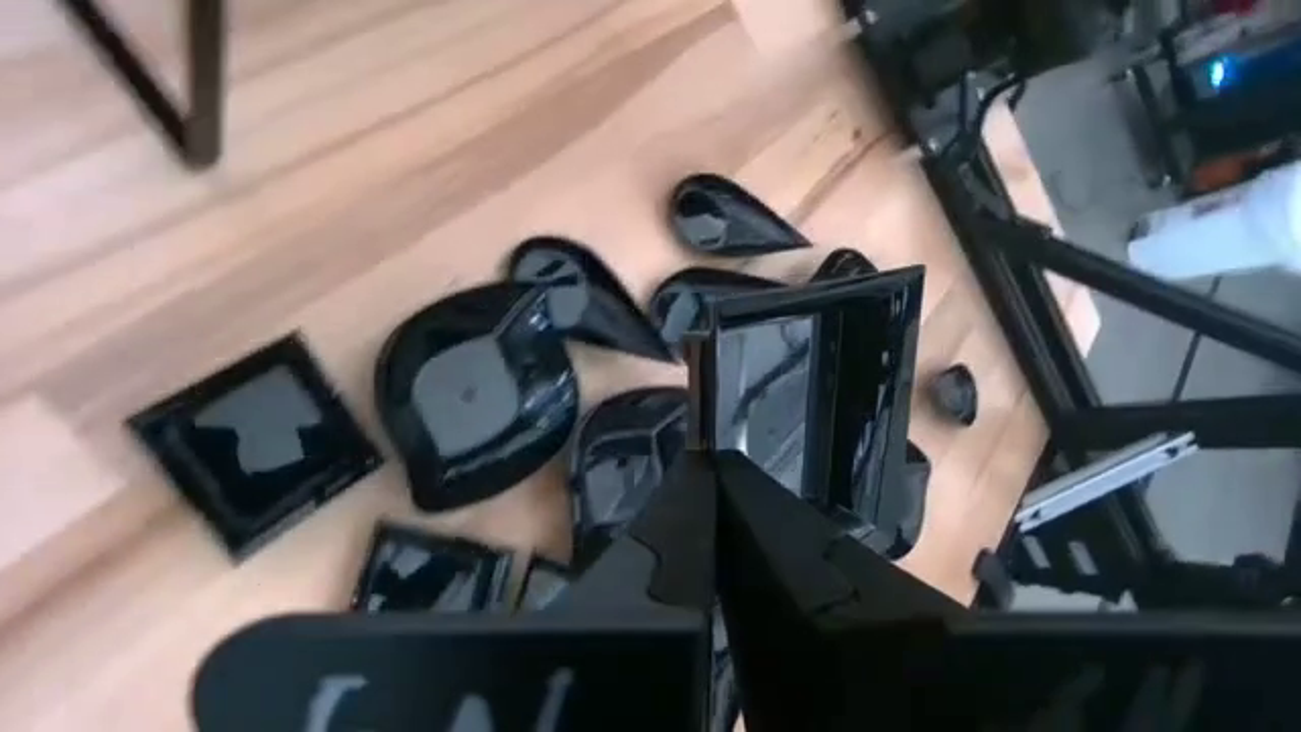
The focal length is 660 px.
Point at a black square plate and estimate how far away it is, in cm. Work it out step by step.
Pixel: (259, 446)
Edges: (210, 376), (305, 515)
Apparent size = sqrt((305 - 210)^2 + (515 - 376)^2) = 168 px
True size ≈ 6.2 cm
Depth = focal length * true size / apparent size = 660 * 6.2 / 168 = 24.4 cm
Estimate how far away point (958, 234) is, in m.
0.560
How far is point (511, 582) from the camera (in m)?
0.297
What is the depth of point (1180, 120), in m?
3.253
